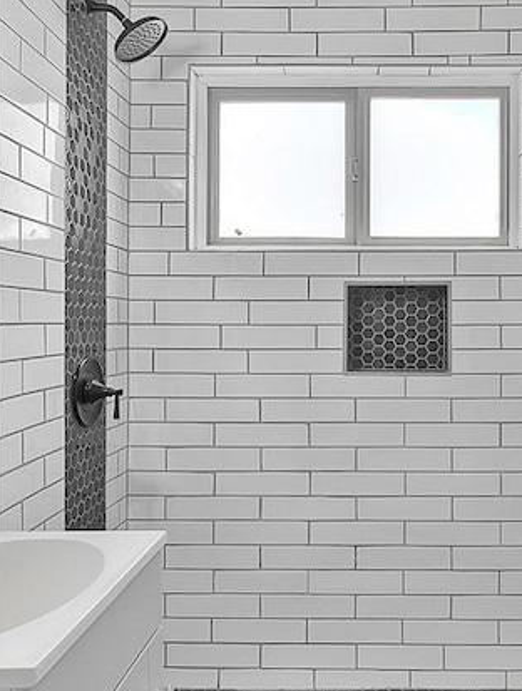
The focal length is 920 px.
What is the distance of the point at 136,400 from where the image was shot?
3233 mm

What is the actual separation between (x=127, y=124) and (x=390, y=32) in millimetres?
959

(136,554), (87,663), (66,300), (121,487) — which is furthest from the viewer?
(121,487)

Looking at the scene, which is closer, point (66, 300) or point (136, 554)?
point (136, 554)

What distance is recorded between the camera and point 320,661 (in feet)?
10.3

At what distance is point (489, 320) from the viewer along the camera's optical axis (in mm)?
3135

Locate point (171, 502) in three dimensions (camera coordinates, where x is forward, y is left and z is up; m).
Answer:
(3.21, 0.31, -0.55)

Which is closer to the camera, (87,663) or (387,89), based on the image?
(87,663)

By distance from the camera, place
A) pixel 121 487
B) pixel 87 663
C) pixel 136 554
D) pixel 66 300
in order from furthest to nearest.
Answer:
pixel 121 487
pixel 66 300
pixel 136 554
pixel 87 663

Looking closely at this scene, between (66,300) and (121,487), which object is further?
(121,487)

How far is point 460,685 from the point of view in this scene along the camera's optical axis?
122 inches

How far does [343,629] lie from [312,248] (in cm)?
133

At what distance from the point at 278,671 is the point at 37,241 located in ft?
5.66

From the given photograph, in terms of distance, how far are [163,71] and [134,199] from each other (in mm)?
454

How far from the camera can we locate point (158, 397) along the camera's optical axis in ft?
10.6

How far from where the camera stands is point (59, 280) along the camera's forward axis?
8.23 ft

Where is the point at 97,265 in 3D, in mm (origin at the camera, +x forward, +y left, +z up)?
(2874, 500, 247)

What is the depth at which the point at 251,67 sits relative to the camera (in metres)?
3.20

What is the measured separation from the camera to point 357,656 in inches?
124

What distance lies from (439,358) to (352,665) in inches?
43.6

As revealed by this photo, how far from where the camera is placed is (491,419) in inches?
123

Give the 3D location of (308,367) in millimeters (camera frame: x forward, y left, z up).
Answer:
(3188, -168, -77)

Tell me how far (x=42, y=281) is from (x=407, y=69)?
1.54 meters
